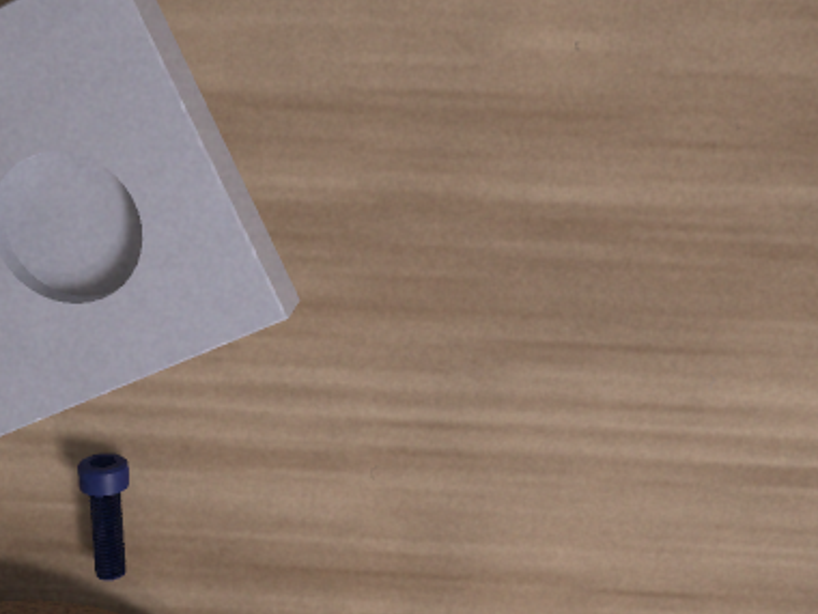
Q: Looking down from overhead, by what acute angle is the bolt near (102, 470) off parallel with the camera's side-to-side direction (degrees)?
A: 88
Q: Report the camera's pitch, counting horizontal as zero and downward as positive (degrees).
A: 74
